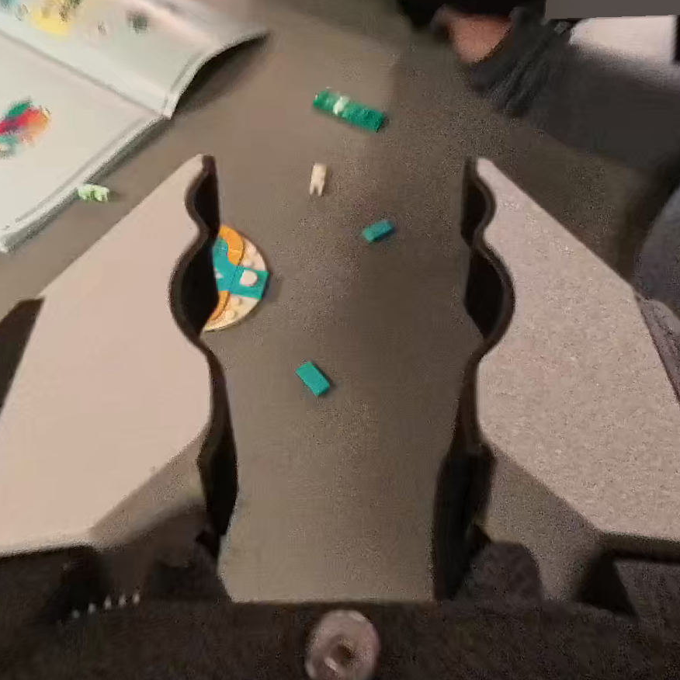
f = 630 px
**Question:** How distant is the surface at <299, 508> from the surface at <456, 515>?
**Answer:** 2.6 inches

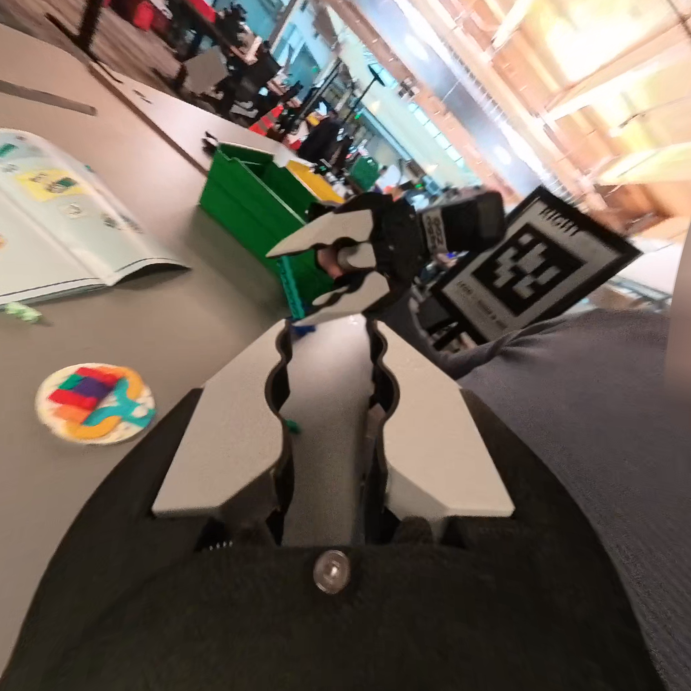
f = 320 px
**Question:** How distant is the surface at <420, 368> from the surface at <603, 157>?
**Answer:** 271.5 inches

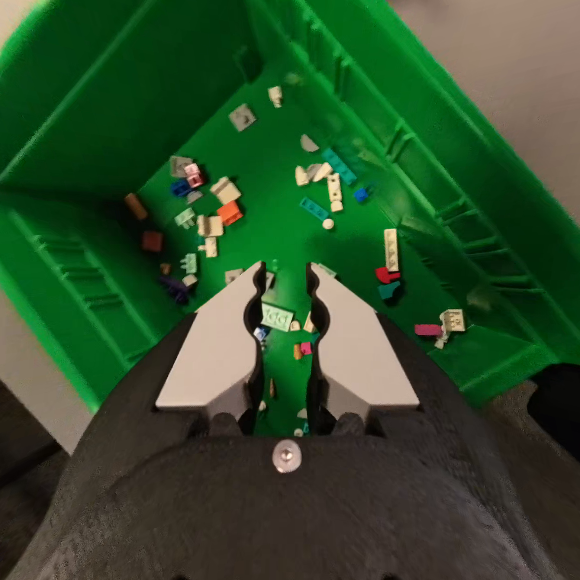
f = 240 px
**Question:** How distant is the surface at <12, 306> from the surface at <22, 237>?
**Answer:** 6.6 inches

